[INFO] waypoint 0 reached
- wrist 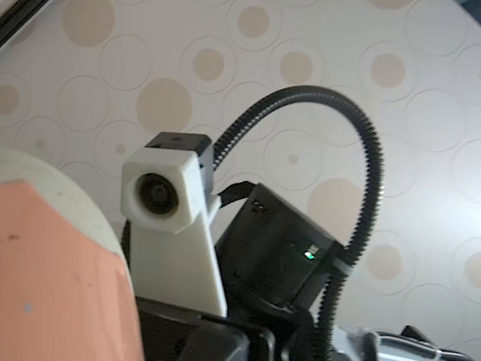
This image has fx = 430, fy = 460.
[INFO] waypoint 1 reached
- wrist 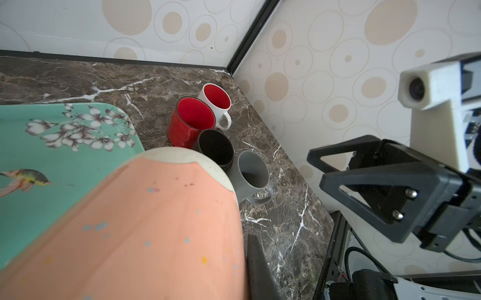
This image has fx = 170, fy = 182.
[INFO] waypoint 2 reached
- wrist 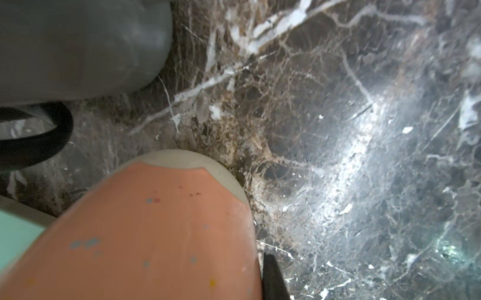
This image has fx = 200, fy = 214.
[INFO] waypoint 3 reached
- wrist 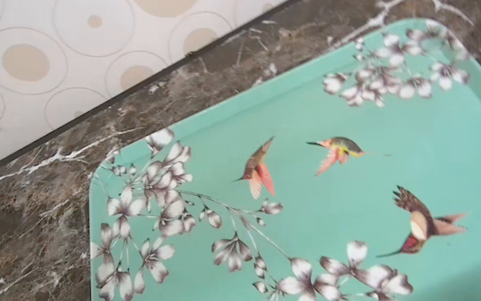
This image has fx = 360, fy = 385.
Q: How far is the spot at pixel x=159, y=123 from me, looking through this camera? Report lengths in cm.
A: 48.8
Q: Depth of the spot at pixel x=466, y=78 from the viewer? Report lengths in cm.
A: 37.7
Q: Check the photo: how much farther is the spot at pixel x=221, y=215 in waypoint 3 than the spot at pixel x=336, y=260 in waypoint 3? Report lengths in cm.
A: 5.5
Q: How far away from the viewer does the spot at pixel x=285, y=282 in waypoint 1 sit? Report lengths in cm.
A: 37.7
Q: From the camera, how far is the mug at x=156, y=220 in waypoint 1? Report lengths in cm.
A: 5.6
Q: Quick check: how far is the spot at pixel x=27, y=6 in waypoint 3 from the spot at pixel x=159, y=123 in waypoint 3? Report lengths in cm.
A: 20.7
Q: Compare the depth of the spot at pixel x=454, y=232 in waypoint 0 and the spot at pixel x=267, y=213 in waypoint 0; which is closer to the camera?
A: spot at pixel x=267, y=213 in waypoint 0
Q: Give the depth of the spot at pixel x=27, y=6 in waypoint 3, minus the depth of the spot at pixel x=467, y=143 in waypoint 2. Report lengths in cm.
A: 33.3
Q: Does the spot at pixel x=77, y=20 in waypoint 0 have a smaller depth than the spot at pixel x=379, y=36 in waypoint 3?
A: nope
